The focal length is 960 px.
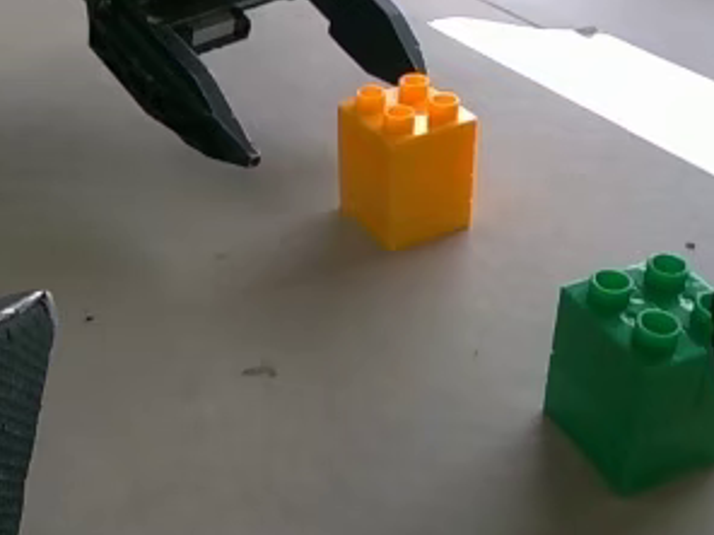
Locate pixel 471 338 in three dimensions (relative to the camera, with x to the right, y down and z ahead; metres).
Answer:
(0.030, 0.018, 0.253)

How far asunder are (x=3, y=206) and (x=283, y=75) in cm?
12.6

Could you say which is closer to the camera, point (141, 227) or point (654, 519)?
point (654, 519)

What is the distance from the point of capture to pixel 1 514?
8.5 centimetres

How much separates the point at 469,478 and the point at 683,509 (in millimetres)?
45

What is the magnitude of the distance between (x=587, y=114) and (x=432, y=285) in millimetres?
116

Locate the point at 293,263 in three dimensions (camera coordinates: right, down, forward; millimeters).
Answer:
(-19, -1, 280)

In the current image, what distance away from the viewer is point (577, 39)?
40.3 cm

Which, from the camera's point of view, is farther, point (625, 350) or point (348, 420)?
point (348, 420)

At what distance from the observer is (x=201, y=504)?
209 millimetres

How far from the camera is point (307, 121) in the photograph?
34.8 cm

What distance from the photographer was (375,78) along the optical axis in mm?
375

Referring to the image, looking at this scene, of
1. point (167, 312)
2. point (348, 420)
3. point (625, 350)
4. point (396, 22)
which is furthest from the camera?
point (396, 22)

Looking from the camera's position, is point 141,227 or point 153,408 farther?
point 141,227

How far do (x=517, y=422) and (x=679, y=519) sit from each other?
0.134ft

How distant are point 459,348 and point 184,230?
0.316ft

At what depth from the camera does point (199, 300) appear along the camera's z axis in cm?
26.6

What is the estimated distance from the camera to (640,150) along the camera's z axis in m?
0.33

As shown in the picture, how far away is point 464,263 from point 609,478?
84mm

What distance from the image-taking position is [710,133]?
1.106 feet

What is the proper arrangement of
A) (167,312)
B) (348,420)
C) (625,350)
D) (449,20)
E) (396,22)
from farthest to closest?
(449,20)
(396,22)
(167,312)
(348,420)
(625,350)

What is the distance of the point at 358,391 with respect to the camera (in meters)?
0.24

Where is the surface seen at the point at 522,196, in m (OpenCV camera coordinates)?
(0.052, -0.023, 0.308)
